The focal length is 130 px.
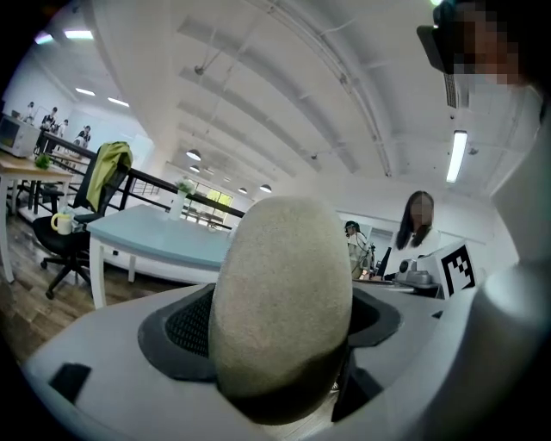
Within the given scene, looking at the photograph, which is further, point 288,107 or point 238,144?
point 238,144

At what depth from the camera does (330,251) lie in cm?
8.0

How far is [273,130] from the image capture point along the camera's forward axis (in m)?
3.543

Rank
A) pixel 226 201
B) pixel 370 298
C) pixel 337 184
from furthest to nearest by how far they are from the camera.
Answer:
1. pixel 226 201
2. pixel 337 184
3. pixel 370 298

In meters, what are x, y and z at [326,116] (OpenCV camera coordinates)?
(1.167, -2.392, 2.426)

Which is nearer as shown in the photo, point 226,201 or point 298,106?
point 298,106

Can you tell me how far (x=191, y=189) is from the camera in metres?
0.895

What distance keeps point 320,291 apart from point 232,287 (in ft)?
0.187

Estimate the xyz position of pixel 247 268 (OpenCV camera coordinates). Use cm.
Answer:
(-1.9, 3.2, 8.1)

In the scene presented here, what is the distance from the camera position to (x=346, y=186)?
3.973 meters

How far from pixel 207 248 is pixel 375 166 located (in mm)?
4434

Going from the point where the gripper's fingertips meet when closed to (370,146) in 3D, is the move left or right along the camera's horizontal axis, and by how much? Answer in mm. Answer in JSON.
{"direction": "right", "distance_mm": 2344}

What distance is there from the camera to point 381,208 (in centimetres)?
299.2

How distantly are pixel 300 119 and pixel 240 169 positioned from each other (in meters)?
4.450

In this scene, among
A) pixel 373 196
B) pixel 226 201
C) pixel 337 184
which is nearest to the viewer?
pixel 373 196

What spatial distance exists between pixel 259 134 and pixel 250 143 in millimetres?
689

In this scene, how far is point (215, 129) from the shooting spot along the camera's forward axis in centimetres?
402.7

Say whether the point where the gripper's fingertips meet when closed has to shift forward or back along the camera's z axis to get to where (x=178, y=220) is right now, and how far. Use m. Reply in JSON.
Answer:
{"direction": "forward", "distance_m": 0.810}

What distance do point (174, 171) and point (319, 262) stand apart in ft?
25.436

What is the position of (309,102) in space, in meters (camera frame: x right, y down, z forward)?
(0.729, -2.585, 2.218)

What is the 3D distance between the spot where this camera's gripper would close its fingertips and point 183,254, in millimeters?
570

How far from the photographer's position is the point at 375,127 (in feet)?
6.042

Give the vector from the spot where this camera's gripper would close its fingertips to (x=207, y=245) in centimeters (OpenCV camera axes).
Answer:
(-43.1, 10.2, 63.5)

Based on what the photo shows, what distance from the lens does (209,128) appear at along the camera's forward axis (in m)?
4.000

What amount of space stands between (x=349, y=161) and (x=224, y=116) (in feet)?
14.040

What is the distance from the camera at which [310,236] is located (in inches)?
3.29

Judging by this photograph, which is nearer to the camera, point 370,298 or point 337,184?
point 370,298
